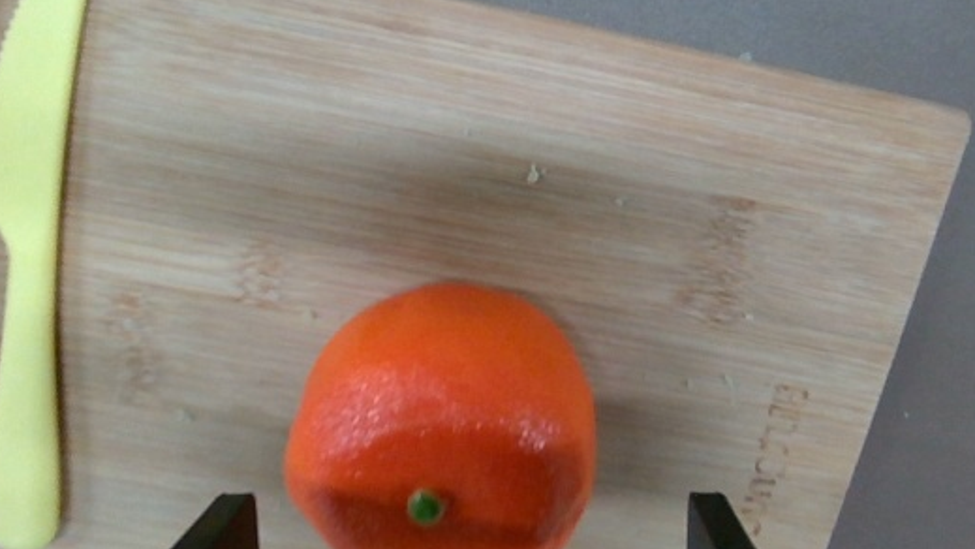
tool tip to the wooden cutting board located at (303, 145), in tool frame
a. left by 1.9 inches, up by 3.3 inches, forward by 1.4 inches
b. right by 1.9 inches, up by 3.3 inches, forward by 1.4 inches
c. left by 1.9 inches, down by 3.3 inches, forward by 1.4 inches
d. right by 1.9 inches, down by 3.3 inches, forward by 1.4 inches
Answer:
a.
